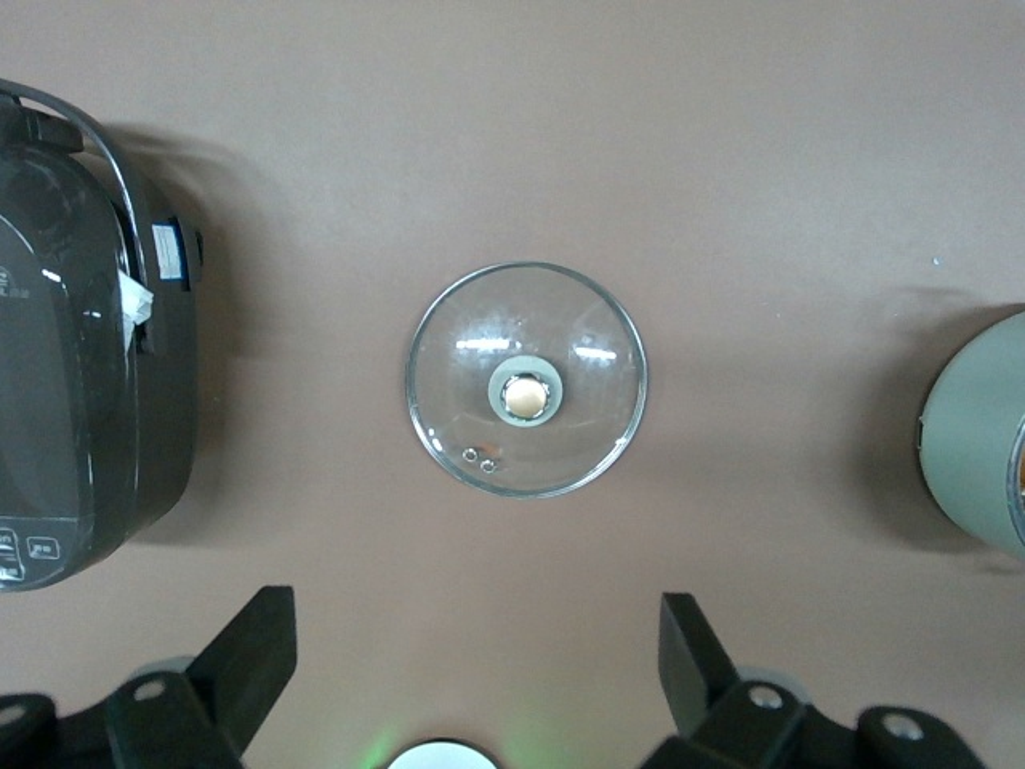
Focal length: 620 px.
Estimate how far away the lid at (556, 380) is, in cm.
62.0
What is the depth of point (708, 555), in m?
0.66
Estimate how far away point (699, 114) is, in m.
0.58
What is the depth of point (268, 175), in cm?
58.8
